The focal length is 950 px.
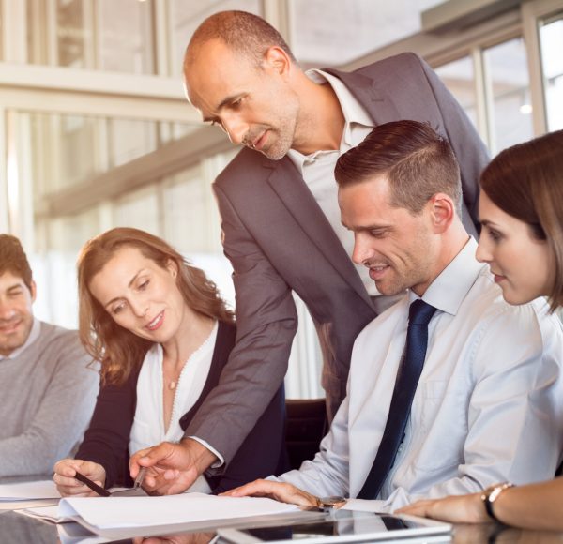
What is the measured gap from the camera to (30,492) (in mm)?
2229

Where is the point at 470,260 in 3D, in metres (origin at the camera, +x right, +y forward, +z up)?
(0.37, 1.87, 0.02)

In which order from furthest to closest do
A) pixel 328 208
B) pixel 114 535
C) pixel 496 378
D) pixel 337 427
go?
pixel 328 208 > pixel 337 427 > pixel 496 378 > pixel 114 535

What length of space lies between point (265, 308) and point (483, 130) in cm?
197

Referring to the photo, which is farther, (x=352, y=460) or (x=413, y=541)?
(x=352, y=460)

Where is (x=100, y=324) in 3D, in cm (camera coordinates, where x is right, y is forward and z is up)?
(-53, 282, -15)

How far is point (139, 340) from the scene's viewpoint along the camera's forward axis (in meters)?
2.77

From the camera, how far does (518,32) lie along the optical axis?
3.92 meters

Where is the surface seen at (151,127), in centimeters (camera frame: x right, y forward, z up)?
(-66, 484, 74)

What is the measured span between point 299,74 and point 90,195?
2517mm

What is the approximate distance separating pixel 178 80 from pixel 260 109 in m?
2.75

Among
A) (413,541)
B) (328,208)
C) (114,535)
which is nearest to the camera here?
(413,541)

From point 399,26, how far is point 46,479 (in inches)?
111

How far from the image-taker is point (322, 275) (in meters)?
2.36

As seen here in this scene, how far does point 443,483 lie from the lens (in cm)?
158

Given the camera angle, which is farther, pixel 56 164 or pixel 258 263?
pixel 56 164

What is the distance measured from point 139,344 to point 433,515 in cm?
157

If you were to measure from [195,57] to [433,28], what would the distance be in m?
2.25

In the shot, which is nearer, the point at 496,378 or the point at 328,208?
the point at 496,378

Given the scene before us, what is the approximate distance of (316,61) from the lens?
4949mm

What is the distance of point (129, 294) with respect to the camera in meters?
2.63

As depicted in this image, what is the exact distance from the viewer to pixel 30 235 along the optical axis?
449 cm

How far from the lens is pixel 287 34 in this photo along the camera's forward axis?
16.6 feet
